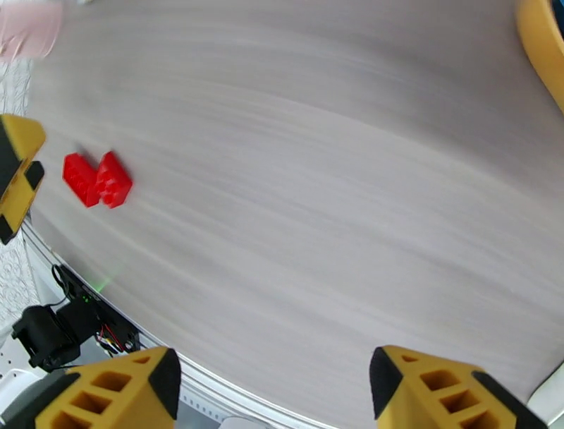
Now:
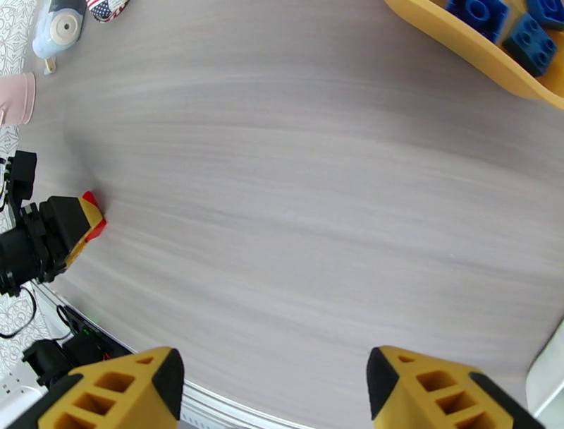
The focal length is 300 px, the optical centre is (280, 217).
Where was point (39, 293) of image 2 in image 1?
[30, 246]
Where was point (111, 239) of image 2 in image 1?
[133, 204]
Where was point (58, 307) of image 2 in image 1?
[54, 266]
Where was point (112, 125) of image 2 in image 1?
[165, 76]
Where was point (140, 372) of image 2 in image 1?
on the gripper
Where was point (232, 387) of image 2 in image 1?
[249, 377]
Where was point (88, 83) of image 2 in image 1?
[138, 21]
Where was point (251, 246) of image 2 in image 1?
[321, 248]
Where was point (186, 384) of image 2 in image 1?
[193, 367]
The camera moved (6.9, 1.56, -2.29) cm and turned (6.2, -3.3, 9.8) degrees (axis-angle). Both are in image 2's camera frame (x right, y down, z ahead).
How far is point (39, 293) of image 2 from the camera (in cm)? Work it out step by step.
In image 1: (30, 246)
Lens distortion: too large to triangulate
Estimated depth ~ 48.8 cm
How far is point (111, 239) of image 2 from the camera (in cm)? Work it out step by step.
In image 1: (133, 204)
Lens distortion: too large to triangulate
Estimated depth ~ 29.5 cm
